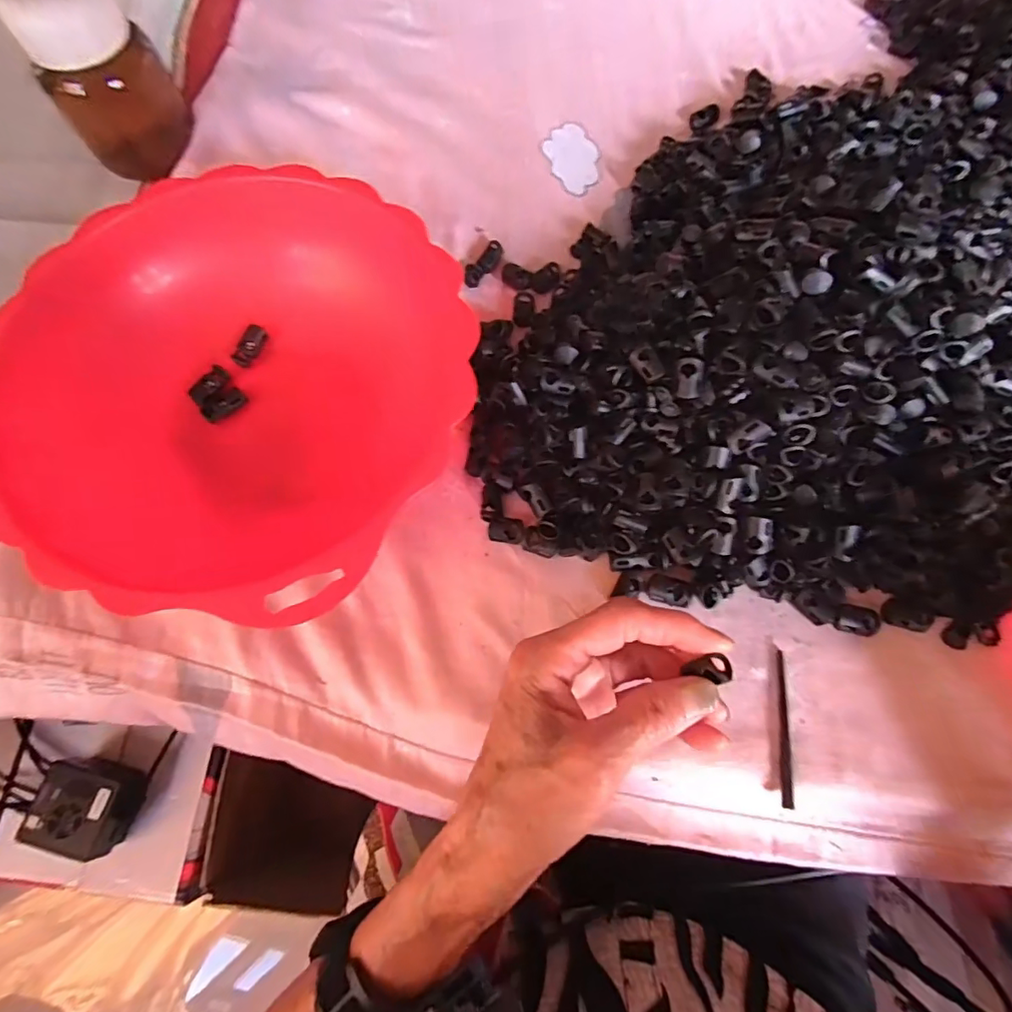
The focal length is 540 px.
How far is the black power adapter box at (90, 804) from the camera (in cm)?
54.0
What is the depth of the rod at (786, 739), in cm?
26.2
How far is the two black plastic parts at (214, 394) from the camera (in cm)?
33.2
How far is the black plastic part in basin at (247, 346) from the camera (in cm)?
34.4
